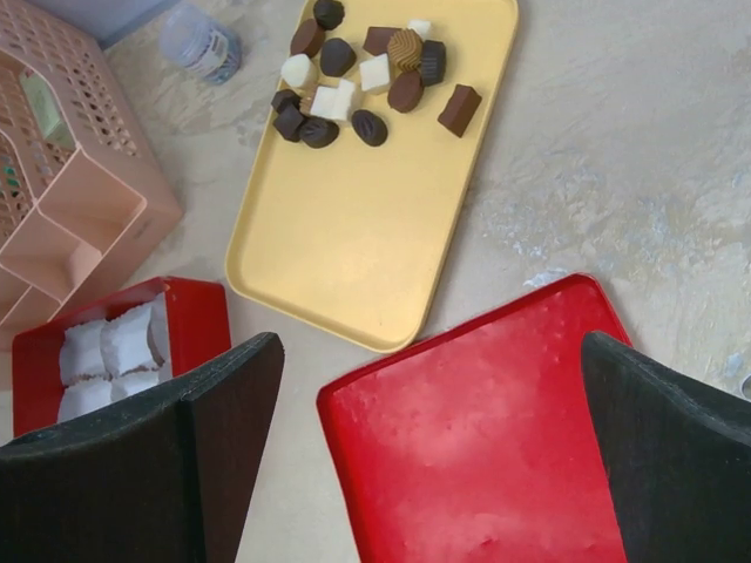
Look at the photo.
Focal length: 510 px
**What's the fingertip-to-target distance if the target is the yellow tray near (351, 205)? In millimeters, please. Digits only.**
314

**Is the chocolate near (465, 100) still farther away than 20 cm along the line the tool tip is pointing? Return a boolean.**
True

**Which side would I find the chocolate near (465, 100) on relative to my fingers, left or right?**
right

